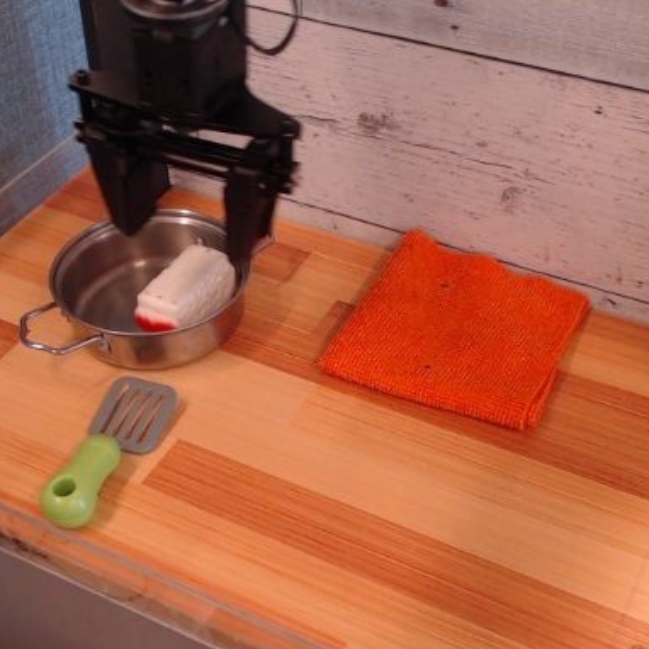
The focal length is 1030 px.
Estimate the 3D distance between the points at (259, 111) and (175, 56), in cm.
4.1
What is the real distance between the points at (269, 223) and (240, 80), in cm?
6.2
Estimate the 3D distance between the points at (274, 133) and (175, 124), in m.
0.040
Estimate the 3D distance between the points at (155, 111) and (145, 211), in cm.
6.7
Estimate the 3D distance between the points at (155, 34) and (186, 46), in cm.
1.3
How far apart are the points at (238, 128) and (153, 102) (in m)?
0.036
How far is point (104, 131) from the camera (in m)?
0.432
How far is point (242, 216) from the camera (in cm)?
43.1
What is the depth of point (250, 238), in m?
0.438
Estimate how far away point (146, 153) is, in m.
0.439
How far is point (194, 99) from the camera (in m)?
0.403
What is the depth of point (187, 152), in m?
0.430
